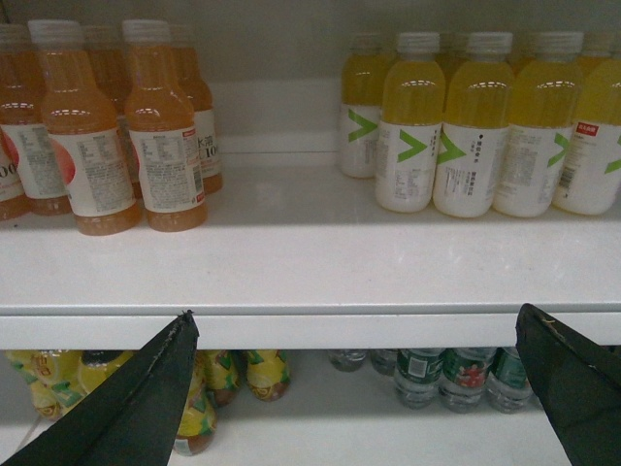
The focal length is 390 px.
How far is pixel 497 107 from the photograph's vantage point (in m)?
0.372

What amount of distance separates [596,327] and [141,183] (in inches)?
16.85

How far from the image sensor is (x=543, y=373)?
89 millimetres

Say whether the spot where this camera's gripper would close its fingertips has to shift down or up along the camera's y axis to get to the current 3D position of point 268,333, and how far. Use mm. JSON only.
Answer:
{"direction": "down", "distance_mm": 49}

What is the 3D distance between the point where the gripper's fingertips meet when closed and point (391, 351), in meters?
0.525

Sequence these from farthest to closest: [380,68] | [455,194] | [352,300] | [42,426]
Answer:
[42,426], [380,68], [455,194], [352,300]

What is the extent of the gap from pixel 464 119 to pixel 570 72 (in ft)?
0.345

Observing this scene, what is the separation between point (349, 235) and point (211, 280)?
5.77 inches

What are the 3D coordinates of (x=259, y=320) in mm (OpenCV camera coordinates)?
(-46, 61, 305)

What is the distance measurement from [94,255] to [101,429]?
0.354 meters

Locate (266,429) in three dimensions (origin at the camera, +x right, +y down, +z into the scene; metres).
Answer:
(-0.072, 0.261, 0.541)

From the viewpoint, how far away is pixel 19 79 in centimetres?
39.2

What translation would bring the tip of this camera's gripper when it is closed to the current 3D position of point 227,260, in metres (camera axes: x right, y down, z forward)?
(-0.093, -0.006, 0.261)

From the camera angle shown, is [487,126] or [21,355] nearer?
[487,126]

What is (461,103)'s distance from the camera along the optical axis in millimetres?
380

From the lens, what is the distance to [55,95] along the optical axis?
0.348 metres

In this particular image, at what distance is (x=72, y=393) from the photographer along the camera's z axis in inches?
18.37

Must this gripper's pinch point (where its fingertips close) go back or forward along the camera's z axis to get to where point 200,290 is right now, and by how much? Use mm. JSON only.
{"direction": "forward", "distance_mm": 221}

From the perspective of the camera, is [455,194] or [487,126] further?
[455,194]

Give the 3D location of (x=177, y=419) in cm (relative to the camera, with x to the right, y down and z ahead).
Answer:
(-3.2, 4.0, 8.8)

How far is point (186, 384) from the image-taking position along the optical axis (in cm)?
9.2

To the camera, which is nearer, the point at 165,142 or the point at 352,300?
the point at 352,300

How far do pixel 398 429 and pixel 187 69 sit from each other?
0.537 meters

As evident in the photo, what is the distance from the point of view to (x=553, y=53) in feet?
1.196

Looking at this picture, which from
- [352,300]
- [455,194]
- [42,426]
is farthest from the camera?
[42,426]

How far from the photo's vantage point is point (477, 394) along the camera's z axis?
0.540m

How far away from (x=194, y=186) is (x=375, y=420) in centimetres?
40.5
